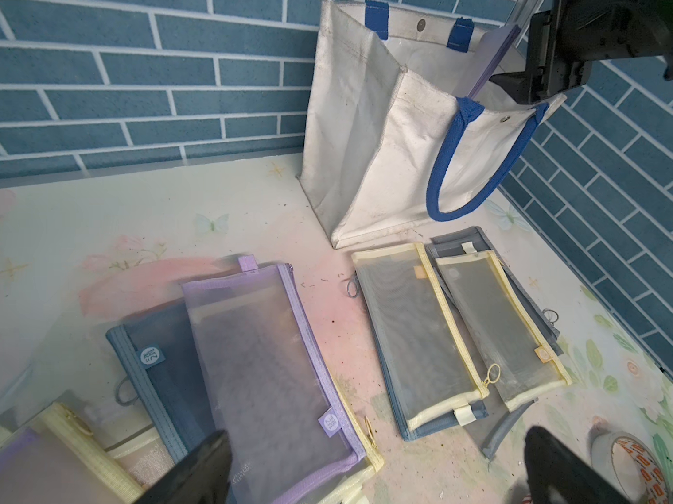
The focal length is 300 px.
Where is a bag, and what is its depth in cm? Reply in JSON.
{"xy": [388, 167], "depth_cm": 37.2}
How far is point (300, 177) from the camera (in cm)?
50.2
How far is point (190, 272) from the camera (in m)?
0.367
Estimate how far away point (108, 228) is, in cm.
36.4
